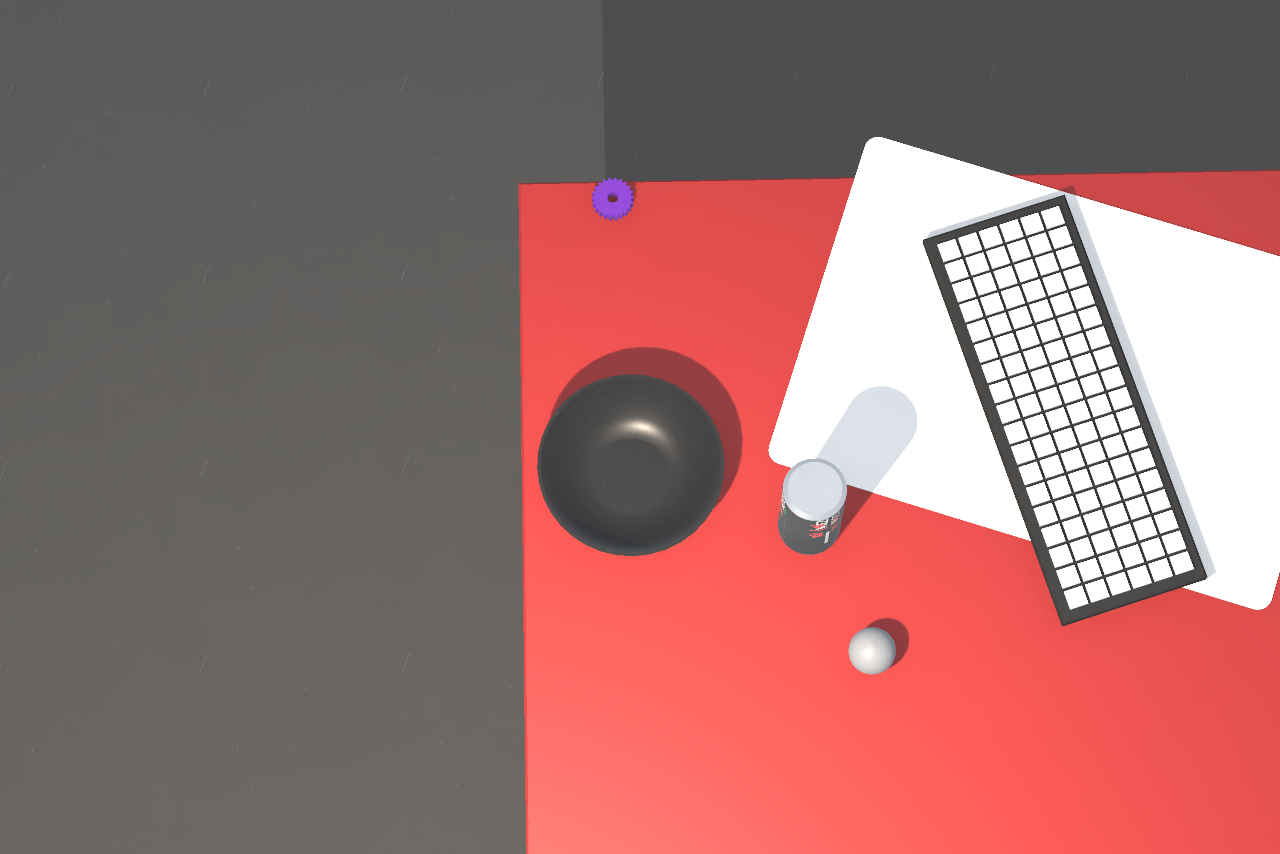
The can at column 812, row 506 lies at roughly 348 centimeters from the camera.
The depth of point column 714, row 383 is 364 centimeters.
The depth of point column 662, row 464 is 362 centimeters.
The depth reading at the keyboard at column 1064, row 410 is 362 centimeters.
